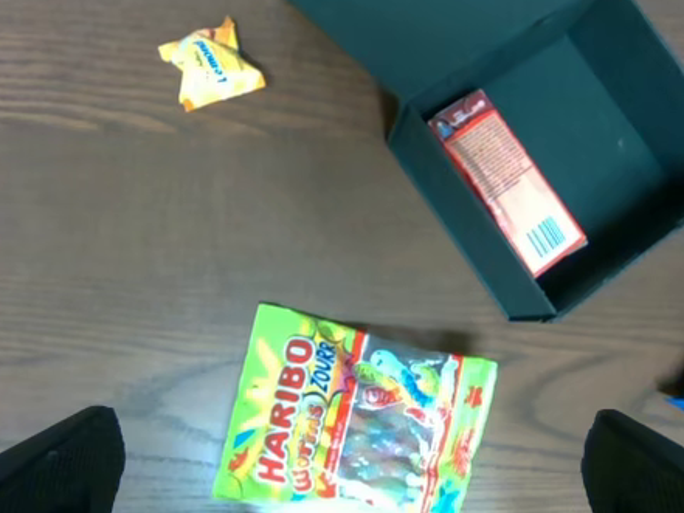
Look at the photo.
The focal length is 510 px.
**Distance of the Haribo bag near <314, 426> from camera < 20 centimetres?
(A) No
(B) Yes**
A

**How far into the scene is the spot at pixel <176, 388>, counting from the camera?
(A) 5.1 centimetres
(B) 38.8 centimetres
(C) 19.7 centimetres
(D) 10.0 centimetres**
B

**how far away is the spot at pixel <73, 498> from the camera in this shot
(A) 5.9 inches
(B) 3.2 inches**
B

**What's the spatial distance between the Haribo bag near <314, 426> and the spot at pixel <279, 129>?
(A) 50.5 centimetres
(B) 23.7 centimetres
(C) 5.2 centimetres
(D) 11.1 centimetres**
B

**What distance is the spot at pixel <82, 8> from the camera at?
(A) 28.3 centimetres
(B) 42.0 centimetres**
B

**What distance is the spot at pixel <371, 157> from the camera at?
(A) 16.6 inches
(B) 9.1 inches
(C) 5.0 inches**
A

